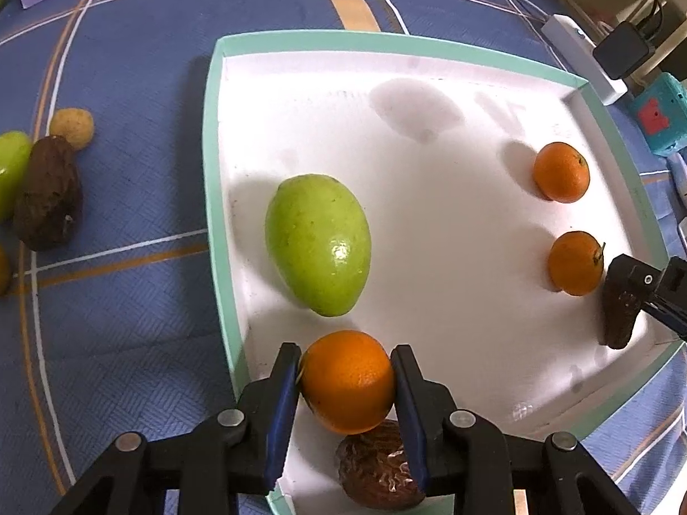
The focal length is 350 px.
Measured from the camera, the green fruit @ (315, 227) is 115 millimeters away.
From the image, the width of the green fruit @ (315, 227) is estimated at 37 millimeters.
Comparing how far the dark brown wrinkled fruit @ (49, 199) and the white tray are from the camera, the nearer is the dark brown wrinkled fruit.
